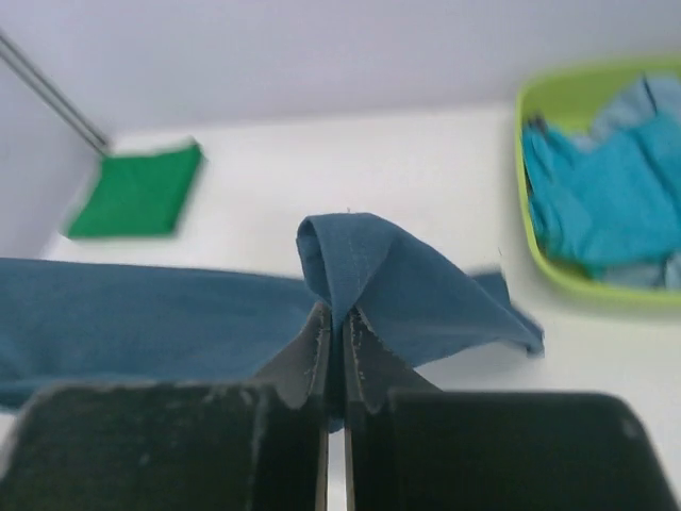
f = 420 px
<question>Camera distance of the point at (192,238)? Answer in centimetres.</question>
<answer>71.0 centimetres</answer>
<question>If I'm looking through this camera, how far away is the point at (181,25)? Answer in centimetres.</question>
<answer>66.9 centimetres</answer>
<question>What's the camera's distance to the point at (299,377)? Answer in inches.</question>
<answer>3.2 inches</answer>
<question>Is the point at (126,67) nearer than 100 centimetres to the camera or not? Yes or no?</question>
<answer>yes</answer>
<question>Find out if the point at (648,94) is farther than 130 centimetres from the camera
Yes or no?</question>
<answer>no</answer>
